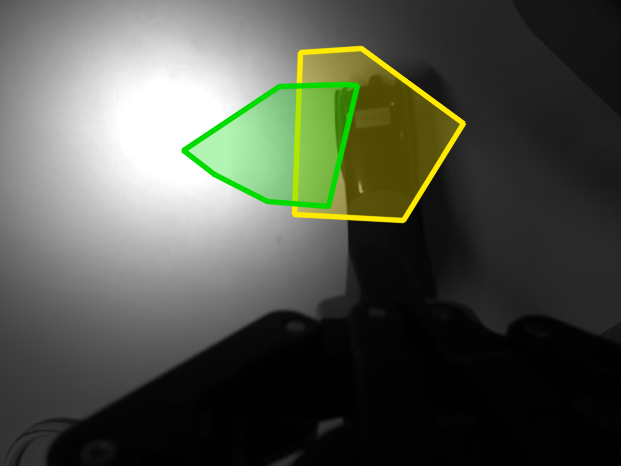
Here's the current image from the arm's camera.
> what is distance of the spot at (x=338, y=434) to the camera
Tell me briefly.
In camera coordinates, the spot at (x=338, y=434) has a depth of 9.4 centimeters.
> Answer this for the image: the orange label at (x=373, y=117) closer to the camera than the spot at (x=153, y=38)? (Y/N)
Y
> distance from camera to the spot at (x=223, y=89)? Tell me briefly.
The estimated depth of the spot at (x=223, y=89) from the camera is 30.2 centimeters.
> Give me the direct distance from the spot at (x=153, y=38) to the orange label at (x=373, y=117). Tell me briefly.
Between the spot at (x=153, y=38) and the orange label at (x=373, y=117), the distance is 13.0 centimeters.
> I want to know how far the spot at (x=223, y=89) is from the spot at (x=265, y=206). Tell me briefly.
Measured point to point, the spot at (x=223, y=89) and the spot at (x=265, y=206) are 6.6 centimeters apart.
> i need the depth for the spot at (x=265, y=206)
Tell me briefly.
The depth of the spot at (x=265, y=206) is 31.9 centimeters.
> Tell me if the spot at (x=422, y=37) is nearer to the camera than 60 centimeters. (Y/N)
Y
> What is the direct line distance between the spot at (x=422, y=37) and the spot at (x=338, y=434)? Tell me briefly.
The distance of the spot at (x=422, y=37) from the spot at (x=338, y=434) is about 22.7 centimeters.
